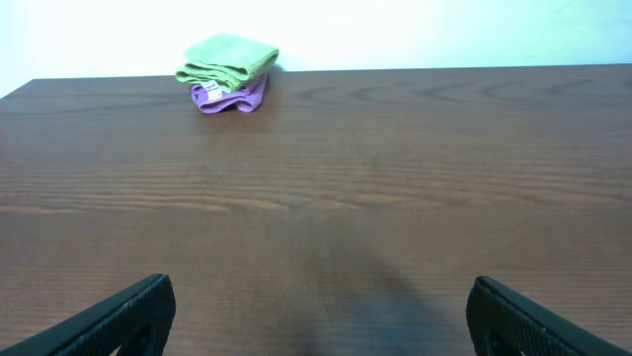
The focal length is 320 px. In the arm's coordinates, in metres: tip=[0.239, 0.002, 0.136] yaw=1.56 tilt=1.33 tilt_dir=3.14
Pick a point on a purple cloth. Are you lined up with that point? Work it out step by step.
Purple cloth: pixel (247, 98)
Where the gripper would land if lowered vertically: below the picture
Error right in the picture ≈ -0.106 m
Error up in the picture ≈ 0.384 m
Picture right, in the arm's axes = (cos(yaw), sin(yaw)) = (cos(1.56), sin(1.56)) = (0.011, 1.000)
Picture up, in the arm's axes = (-sin(yaw), cos(yaw)) = (-1.000, 0.011)
Move = error right × picture right + error up × picture up = -0.106 × (0.011, 1.000) + 0.384 × (-1.000, 0.011) = (-0.385, -0.102) m
Goal = tip + move = (0.239, 0.002) + (-0.385, -0.102) = (-0.146, -0.100) m
Distance to move = √((-0.385)² + (-0.102)²) = 0.398 m
Lined up (within 0.02 m)? 0.398 ≥ 0.02, so no
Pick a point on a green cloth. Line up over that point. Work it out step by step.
Green cloth: pixel (229, 59)
Where the gripper would land if lowered vertically: below the picture
Error right in the picture ≈ -0.132 m
Error up in the picture ≈ 0.421 m
Picture right, in the arm's axes = (cos(yaw), sin(yaw)) = (cos(1.56), sin(1.56)) = (0.011, 1.000)
Picture up, in the arm's axes = (-sin(yaw), cos(yaw)) = (-1.000, 0.011)
Move = error right × picture right + error up × picture up = -0.132 × (0.011, 1.000) + 0.421 × (-1.000, 0.011) = (-0.422, -0.127) m
Goal = tip + move = (0.239, 0.002) + (-0.422, -0.127) = (-0.183, -0.125) m
Distance to move = √((-0.422)² + (-0.127)²) = 0.441 m
Already lined up (within 0.02 m)? 0.441 ≥ 0.02, so no
